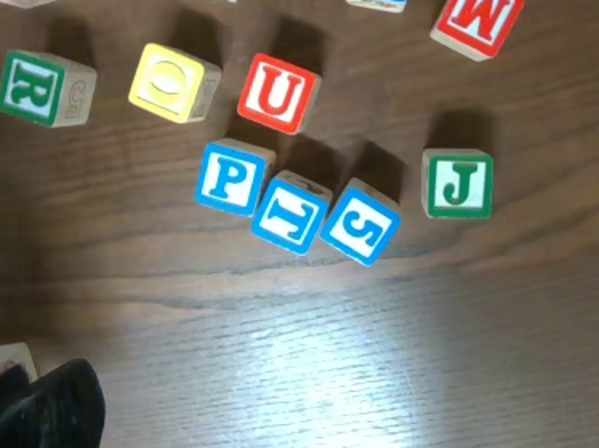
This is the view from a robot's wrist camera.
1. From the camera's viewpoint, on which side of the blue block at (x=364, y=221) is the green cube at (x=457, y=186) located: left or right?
right
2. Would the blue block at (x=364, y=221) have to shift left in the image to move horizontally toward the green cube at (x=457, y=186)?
no
